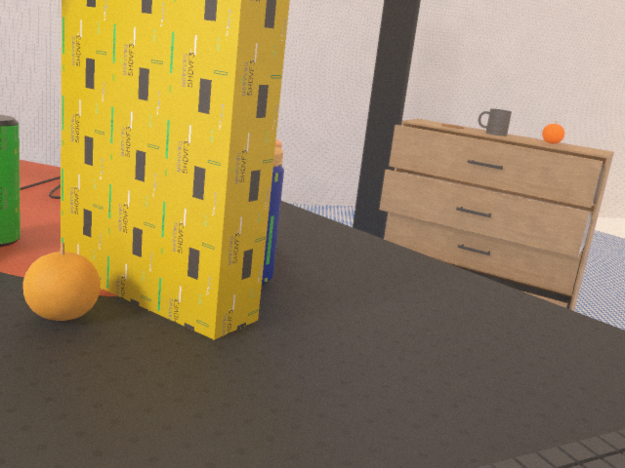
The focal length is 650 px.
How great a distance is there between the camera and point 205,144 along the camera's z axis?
0.508 m

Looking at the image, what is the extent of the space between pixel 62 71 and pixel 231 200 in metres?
0.217

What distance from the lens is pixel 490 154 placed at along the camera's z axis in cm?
229.4

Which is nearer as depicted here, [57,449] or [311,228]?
[57,449]

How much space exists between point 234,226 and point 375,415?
184mm

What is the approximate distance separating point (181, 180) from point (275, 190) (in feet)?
0.431

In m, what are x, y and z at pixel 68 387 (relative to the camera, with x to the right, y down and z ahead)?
(-0.168, 0.106, 0.449)

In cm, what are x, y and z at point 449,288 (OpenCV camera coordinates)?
(15.4, 6.1, 73.0)

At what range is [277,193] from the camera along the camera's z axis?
64.5cm

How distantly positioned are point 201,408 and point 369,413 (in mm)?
118

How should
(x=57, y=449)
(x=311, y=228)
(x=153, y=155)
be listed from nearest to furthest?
(x=57, y=449)
(x=153, y=155)
(x=311, y=228)

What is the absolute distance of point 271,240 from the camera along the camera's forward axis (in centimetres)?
65.7

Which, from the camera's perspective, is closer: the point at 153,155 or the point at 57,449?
the point at 57,449

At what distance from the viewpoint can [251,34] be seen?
48.3cm

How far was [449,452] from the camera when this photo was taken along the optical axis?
0.427 meters

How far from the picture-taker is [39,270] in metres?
0.520

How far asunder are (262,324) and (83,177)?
214 mm

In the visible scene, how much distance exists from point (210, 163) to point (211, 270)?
8.7 centimetres

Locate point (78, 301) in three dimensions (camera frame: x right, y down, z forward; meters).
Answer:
(-0.189, 0.055, 0.525)

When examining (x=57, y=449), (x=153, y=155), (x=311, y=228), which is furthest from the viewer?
(x=311, y=228)

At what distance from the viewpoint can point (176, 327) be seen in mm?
557

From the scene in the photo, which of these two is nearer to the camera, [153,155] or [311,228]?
[153,155]

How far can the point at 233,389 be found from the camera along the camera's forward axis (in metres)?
0.471
